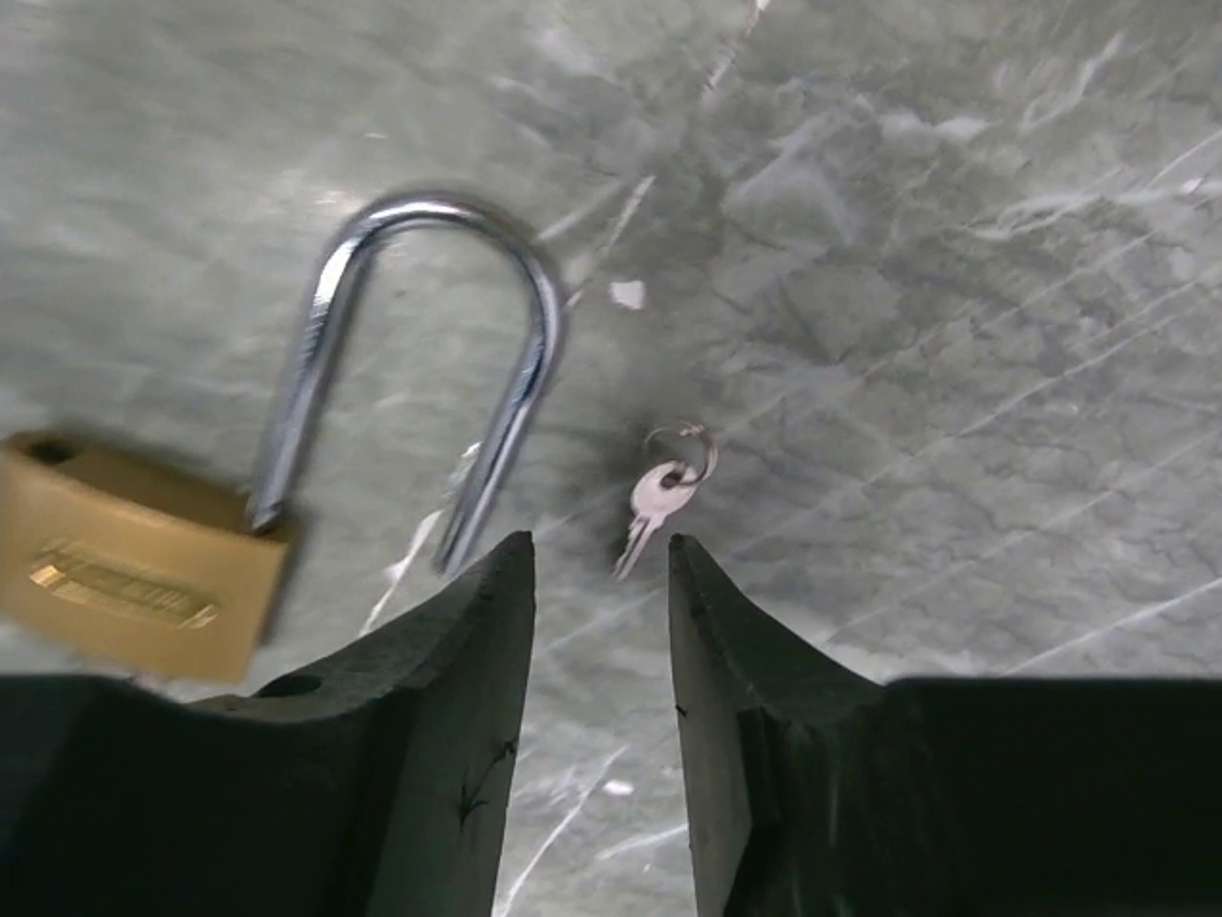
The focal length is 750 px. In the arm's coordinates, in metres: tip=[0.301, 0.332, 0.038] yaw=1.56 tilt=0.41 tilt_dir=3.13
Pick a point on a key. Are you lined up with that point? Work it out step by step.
Key: pixel (663, 491)
Where the gripper would land: (601, 498)
Gap right in the image ≈ 0.014 m
Gap up in the image ≈ 0.002 m
Image right, in the arm's axes = (cos(yaw), sin(yaw)) = (cos(1.56), sin(1.56)) = (0.011, 1.000)
Image up, in the arm's axes = (-sin(yaw), cos(yaw)) = (-1.000, 0.011)
Move = gap right * image right + gap up * image up = 0.014 * (0.011, 1.000) + 0.002 * (-1.000, 0.011) = (-0.002, 0.014) m
New position = tip + move = (0.301, 0.332) + (-0.002, 0.014) = (0.299, 0.346) m
Length of the move = sqrt((-0.002)^2 + 0.014^2) = 0.014 m
Lined up (within 0.02 m)? 0.014 < 0.02, so yes
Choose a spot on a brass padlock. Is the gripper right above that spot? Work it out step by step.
Brass padlock: pixel (138, 562)
Where the gripper would land: (601, 498)
Gap right in the image ≈ -0.095 m
Gap up in the image ≈ -0.005 m
Image right, in the arm's axes = (cos(yaw), sin(yaw)) = (cos(1.56), sin(1.56)) = (0.011, 1.000)
Image up, in the arm's axes = (-sin(yaw), cos(yaw)) = (-1.000, 0.011)
Move = gap right * image right + gap up * image up = -0.095 * (0.011, 1.000) + (-0.005) * (-1.000, 0.011) = (0.004, -0.095) m
New position = tip + move = (0.301, 0.332) + (0.004, -0.095) = (0.305, 0.237) m
Length of the move = sqrt(0.004^2 + (-0.095)^2) = 0.095 m
Lined up (within 0.02 m)? 0.095 >= 0.02, so no
